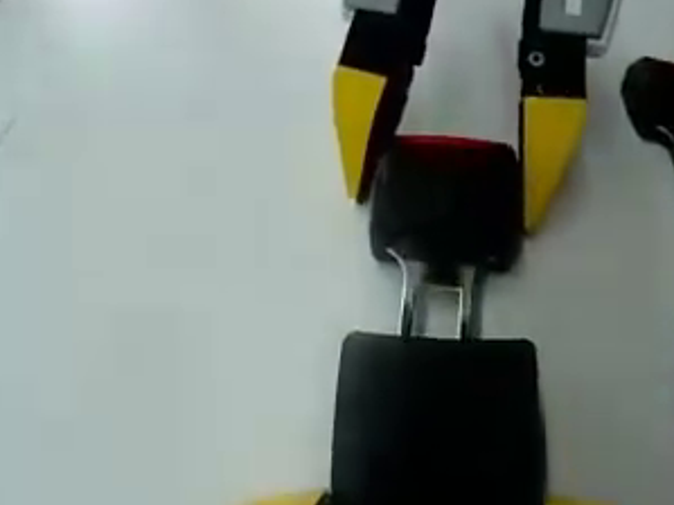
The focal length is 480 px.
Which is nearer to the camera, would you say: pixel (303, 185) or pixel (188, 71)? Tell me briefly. In the depth comparison of pixel (303, 185) and pixel (188, 71), the closer one is pixel (303, 185).
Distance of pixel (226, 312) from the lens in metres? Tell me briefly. Along the camera's viewing axis, pixel (226, 312) is 0.162m out.
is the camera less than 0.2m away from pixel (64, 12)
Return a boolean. False
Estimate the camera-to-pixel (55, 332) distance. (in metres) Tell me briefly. Pixel (55, 332) appears at a camera distance of 0.169m.
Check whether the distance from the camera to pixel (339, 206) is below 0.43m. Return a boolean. True
